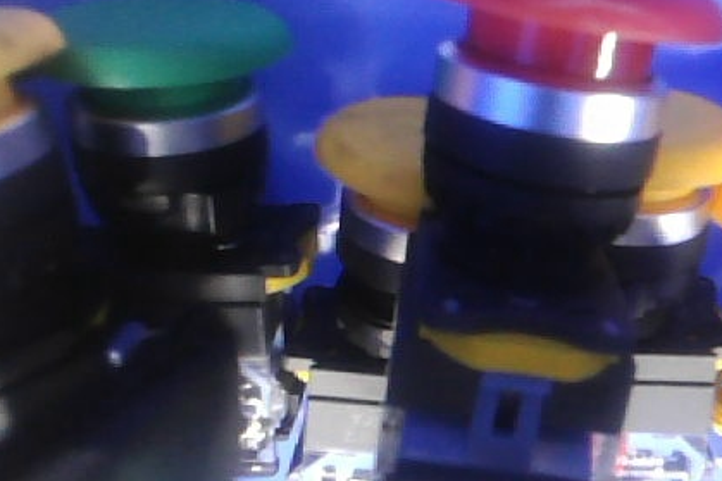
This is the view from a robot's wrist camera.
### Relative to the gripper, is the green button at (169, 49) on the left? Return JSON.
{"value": true}

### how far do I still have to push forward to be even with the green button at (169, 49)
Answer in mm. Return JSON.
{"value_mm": 15}

